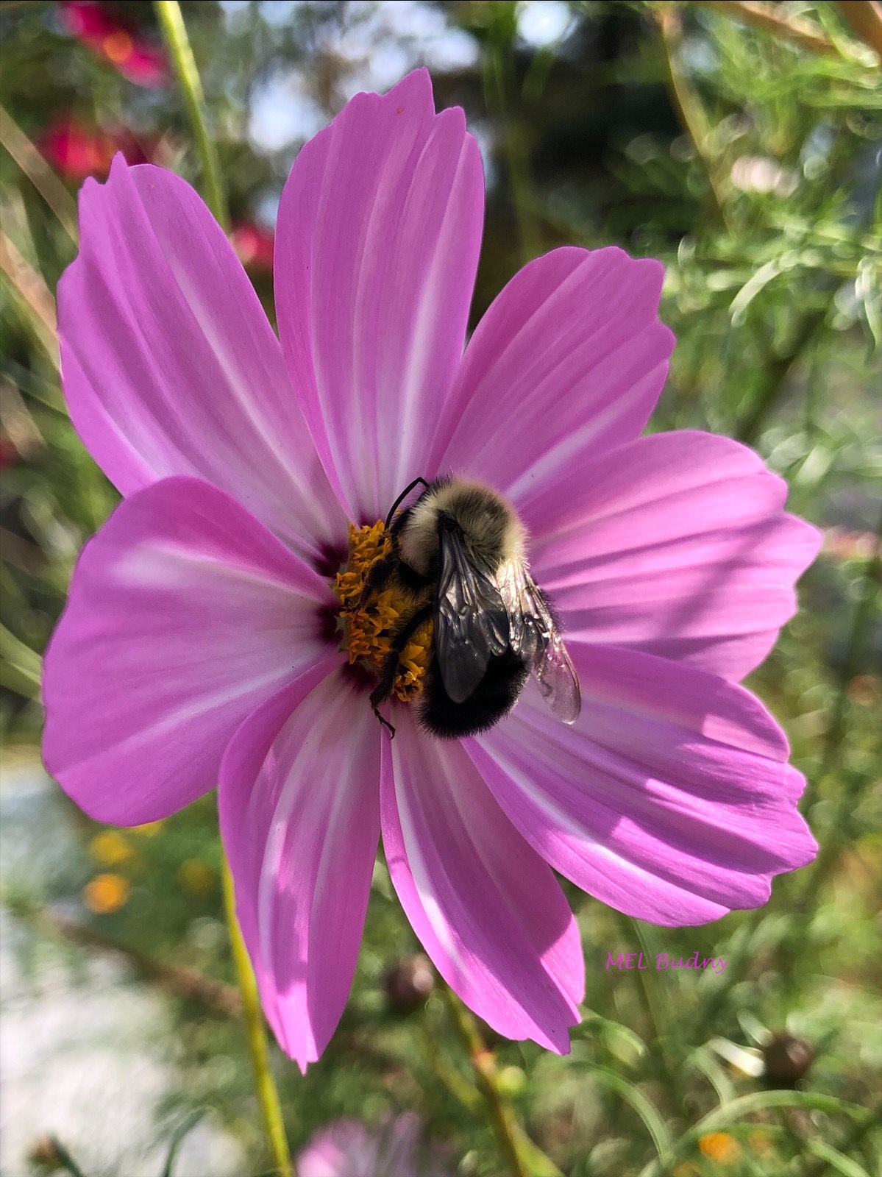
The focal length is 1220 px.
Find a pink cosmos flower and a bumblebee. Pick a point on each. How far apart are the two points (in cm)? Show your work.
Pink cosmos flower: pixel (271, 544), depth ≈ 7.7 cm
Bumblebee: pixel (470, 610), depth ≈ 8.1 cm
Gap across the image ≈ 1.3 cm
Depth gap = 8.1 - 7.7 = 0.4 cm
Total distance = √(gap across the image² + depth gap²) = √(1.3² + 0.4²) = 1.4 cm
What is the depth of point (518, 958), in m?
0.083
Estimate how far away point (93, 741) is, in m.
0.063
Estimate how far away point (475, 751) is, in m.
0.091
